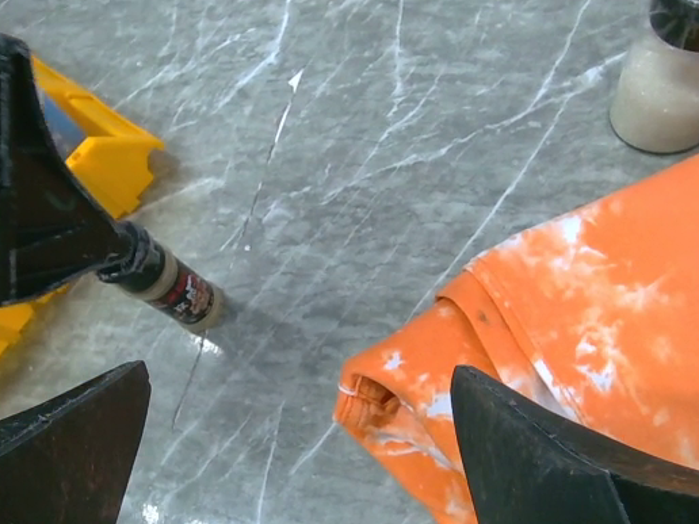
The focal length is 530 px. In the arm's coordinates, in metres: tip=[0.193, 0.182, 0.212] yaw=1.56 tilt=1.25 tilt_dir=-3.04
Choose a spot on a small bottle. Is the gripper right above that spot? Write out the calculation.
Small bottle: pixel (679, 75)
Spot straight below the gripper: (407, 449)
Gap right in the image ≈ 0.170 m
Gap up in the image ≈ 0.192 m
Image right, in the arm's axes = (cos(yaw), sin(yaw)) = (cos(1.56), sin(1.56)) = (0.011, 1.000)
Image up, in the arm's axes = (-sin(yaw), cos(yaw)) = (-1.000, 0.011)
Move = gap right × image right + gap up × image up = 0.170 × (0.011, 1.000) + 0.192 × (-1.000, 0.011) = (-0.190, 0.172) m
Target = tip + move = (0.193, 0.182) + (-0.190, 0.172) = (0.003, 0.354) m
Length of the move = √((-0.190)² + 0.172²) = 0.256 m
Lined up (within 0.02 m)? 0.256 ≥ 0.02, so no
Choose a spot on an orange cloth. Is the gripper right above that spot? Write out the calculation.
Orange cloth: pixel (600, 312)
Spot straight below the gripper: (407, 449)
Gap right in the image ≈ 0.114 m
Gap up in the image ≈ 0.068 m
Image right, in the arm's axes = (cos(yaw), sin(yaw)) = (cos(1.56), sin(1.56)) = (0.011, 1.000)
Image up, in the arm's axes = (-sin(yaw), cos(yaw)) = (-1.000, 0.011)
Move = gap right × image right + gap up × image up = 0.114 × (0.011, 1.000) + 0.068 × (-1.000, 0.011) = (-0.067, 0.115) m
Target = tip + move = (0.193, 0.182) + (-0.067, 0.115) = (0.126, 0.297) m
Length of the move = √((-0.067)² + 0.115²) = 0.133 m
Lined up (within 0.02 m)? 0.133 ≥ 0.02, so no
